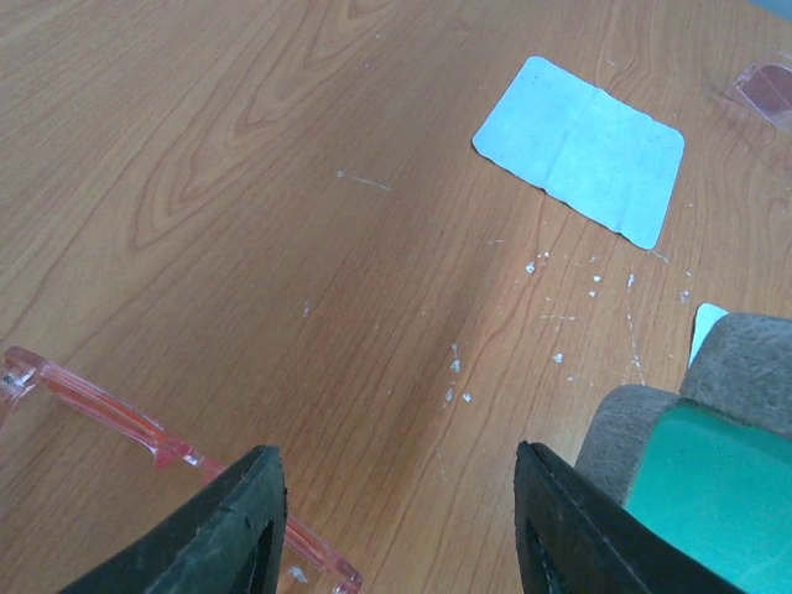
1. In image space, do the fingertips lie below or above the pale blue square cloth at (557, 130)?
below
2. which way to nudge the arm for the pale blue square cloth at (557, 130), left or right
right
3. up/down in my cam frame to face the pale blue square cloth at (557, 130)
up
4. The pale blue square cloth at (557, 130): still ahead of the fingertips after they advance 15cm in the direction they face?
yes
